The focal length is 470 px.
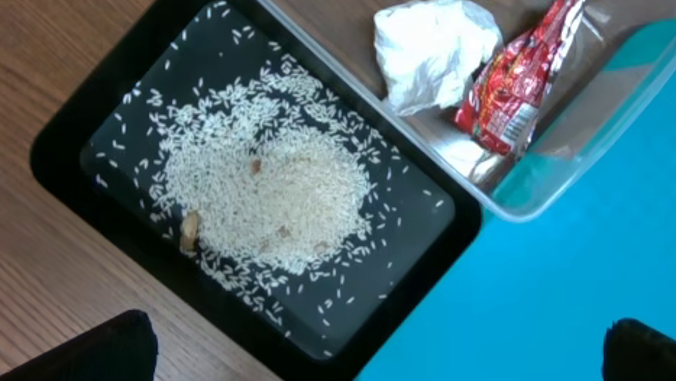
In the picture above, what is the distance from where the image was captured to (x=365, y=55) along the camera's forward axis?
0.356 m

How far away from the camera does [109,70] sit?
1.096 feet

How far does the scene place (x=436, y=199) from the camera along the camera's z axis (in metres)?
0.361

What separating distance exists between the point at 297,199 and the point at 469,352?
0.182 m

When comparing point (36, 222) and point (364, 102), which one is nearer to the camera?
point (364, 102)

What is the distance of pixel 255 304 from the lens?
0.372 metres

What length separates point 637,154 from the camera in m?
0.353

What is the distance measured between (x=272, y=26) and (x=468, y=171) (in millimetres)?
184

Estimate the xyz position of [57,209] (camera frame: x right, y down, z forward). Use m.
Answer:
(-0.210, 0.014, 0.373)

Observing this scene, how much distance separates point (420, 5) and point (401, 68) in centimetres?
4.3

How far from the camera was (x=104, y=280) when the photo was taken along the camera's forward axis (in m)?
0.377

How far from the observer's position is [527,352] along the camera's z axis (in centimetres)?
36.9

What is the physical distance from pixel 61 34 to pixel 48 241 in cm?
15.5

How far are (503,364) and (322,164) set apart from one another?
0.214 m

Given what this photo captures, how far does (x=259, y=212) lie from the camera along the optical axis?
36.4 centimetres

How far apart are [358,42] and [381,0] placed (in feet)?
0.121

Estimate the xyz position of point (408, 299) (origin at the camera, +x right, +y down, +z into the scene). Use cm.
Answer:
(5.4, 8.1, 35.3)

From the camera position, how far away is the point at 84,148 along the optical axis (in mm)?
365

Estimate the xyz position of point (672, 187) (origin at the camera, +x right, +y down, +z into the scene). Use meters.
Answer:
(0.271, -0.002, 0.355)
